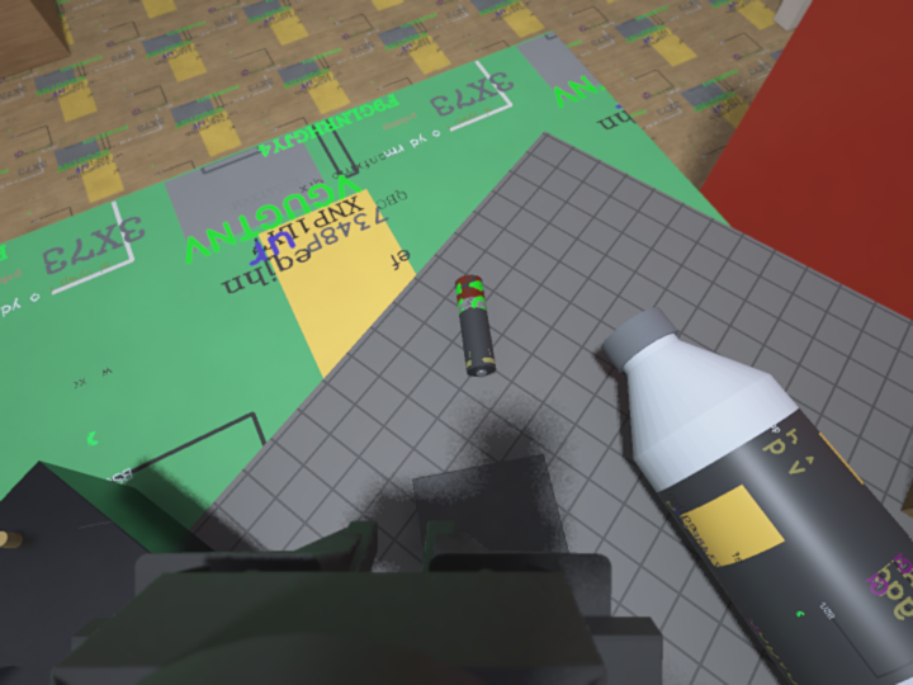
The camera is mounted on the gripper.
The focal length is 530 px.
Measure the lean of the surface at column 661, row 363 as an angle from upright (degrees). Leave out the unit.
52
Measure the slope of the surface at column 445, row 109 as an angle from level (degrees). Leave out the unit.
0
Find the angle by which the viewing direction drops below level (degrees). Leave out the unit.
66
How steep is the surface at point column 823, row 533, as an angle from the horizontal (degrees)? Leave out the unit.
13
